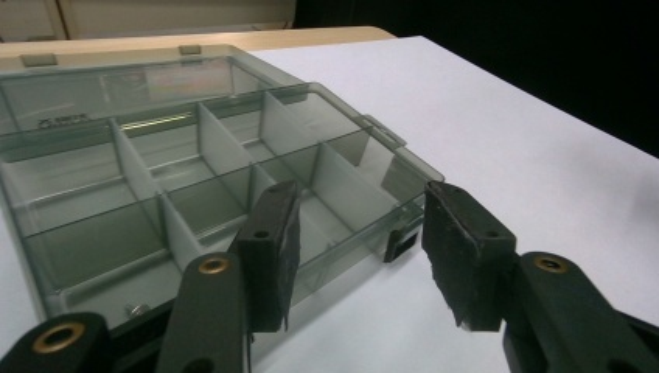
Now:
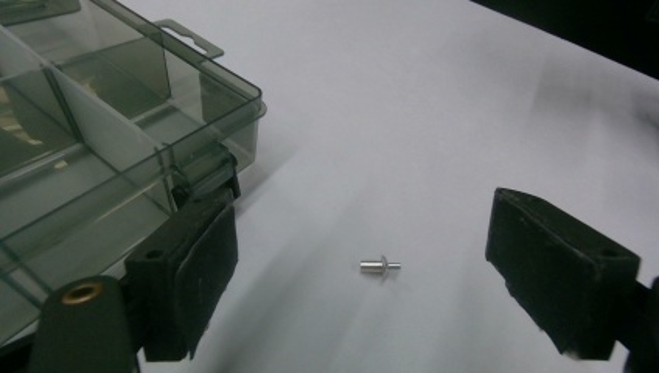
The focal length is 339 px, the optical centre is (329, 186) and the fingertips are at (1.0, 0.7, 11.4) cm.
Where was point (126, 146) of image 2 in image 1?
[359, 198]
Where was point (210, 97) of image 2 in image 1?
[396, 172]
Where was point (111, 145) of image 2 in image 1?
[341, 195]
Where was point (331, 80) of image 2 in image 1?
[461, 168]
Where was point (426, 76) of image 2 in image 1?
[535, 176]
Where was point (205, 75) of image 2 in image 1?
[398, 157]
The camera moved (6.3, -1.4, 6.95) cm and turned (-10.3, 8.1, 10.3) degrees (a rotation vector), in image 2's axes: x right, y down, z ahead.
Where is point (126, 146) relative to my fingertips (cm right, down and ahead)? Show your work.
Same point in image 1: (359, 198)
Lens distortion: small
Without the rotation = (359, 198) rotated by (10.3, -8.1, -10.3) degrees = (307, 136)
Shift in x = 307 - 126 = 181 px
Pixels from centre = 307 - 329 = -22 px
Depth = (focal length * move right - pixels from centre * move ahead) / shift = (339 * 6.3 - (-22) * 6.95) / 181 = (2135.7 - (-152.9)) / 181 = 2288.6 / 181 = 12.6 cm
Right of the camera = (x - centre x) * depth / focal length = (126 - 329) * 12.6 / 339 = -7.5 cm
Down from the camera = (y - centre y) * depth / focal length = (146 - 186) * 12.6 / 339 = -1.5 cm
From the fingertips = (right, down, depth) - fingertips = (-7.5, -1.5, 12.6) - (1.0, 0.7, 11.4) = (-8.5, -2.2, 1.2) cm
Would closing now pinch that exact spot? no
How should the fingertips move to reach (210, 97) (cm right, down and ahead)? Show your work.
Same point in image 1: (396, 172)
Lens distortion: small
Without the rotation = (396, 172) rotated by (10.3, -8.1, -10.3) degrees = (339, 103)
Shift in x = 339 - 210 = 129 px
Pixels from centre = 339 - 329 = 10 px
Depth = (focal length * move right - pixels from centre * move ahead) / shift = (339 * 6.3 - 10 * 6.95) / 129 = (2135.7 - 69.5) / 129 = 2066.2 / 129 = 16.0 cm
Right of the camera = (x - centre x) * depth / focal length = (210 - 329) * 16.0 / 339 = -5.6 cm
Down from the camera = (y - centre y) * depth / focal length = (97 - 186) * 16.0 / 339 = -4.2 cm
From the fingertips = (right, down, depth) - fingertips = (-5.6, -4.2, 16.0) - (1.0, 0.7, 11.4) = (-6.6, -4.9, 4.6) cm
Would closing now pinch that exact spot? no
